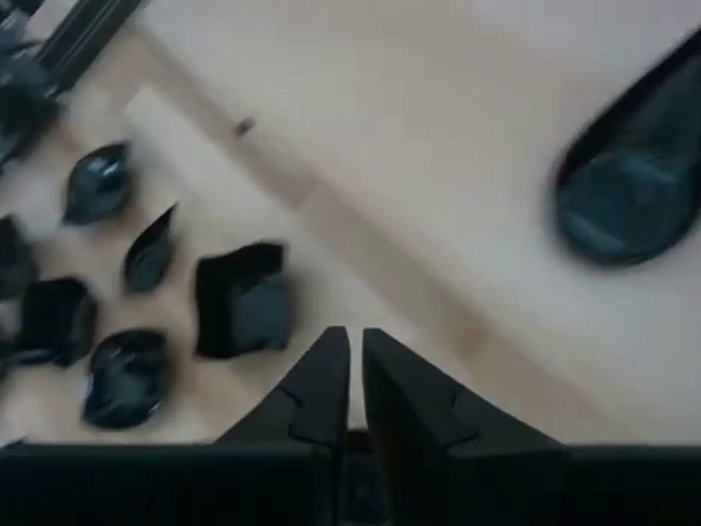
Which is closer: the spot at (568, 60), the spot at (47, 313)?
The spot at (568, 60).
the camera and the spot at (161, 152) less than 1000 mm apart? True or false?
True.
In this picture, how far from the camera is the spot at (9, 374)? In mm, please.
466 mm.
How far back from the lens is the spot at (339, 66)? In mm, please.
435 mm.
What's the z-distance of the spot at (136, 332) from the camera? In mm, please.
401 mm.
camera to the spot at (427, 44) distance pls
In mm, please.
412 mm.
